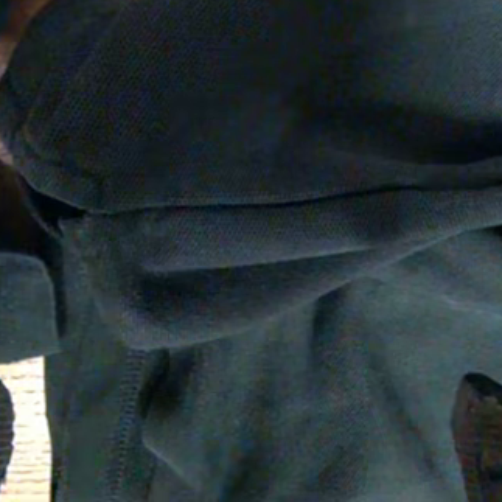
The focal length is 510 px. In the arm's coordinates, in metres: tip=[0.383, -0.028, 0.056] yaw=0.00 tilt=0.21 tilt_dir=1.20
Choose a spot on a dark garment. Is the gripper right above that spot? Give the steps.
Dark garment: at (369, 139)
Where the gripper would land: (209, 321)
Error right in the image ~ 0.040 m
Error up in the image ~ 0.046 m
Image right, in the arm's axes = (cos(yaw), sin(yaw)) = (cos(0.00), sin(0.00)) = (1.000, 0.000)
Image up, in the arm's axes = (-sin(yaw), cos(yaw)) = (0.000, 1.000)
Move = error right * image right + error up * image up = 0.040 * (1.000, 0.000) + 0.046 * (0.000, 1.000) = (0.040, 0.046) m
New position = tip + move = (0.383, -0.028) + (0.040, 0.046) = (0.423, 0.018) m
Length of the move = sqrt(0.040**2 + 0.046**2) = 0.061 m
Lined up (within 0.02 m)? 0.061 >= 0.02, so no
